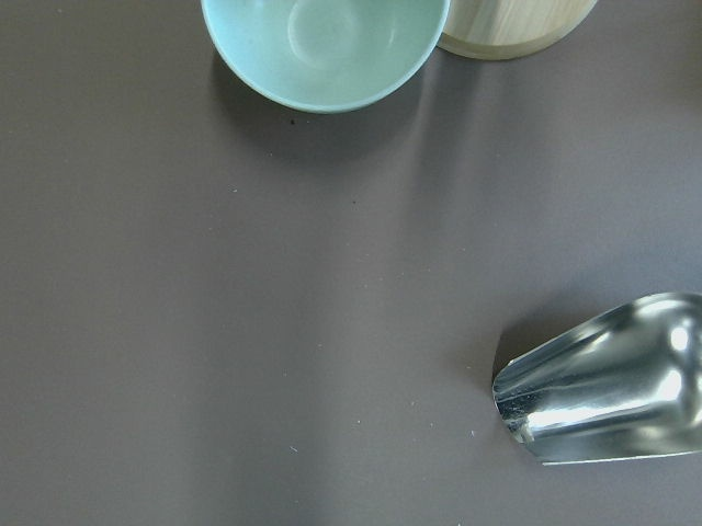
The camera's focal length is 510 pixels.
the metal scoop near [614, 385] camera depth - 31.1 cm
the spot at pixel [53, 109] z distance from camera - 33.4 cm
estimated 3D distance, the metal scoop near [614, 385] to the spot at pixel [53, 109] - 40.0 cm
depth reading for the spot at pixel [313, 53] - 31.9 cm
the spot at pixel [371, 312] distance to camera - 33.6 cm
the spot at pixel [433, 290] z-depth - 33.4 cm
the spot at pixel [585, 93] camera depth - 32.7 cm
est. distance the spot at pixel [242, 309] to the spot at pixel [433, 290] - 12.7 cm
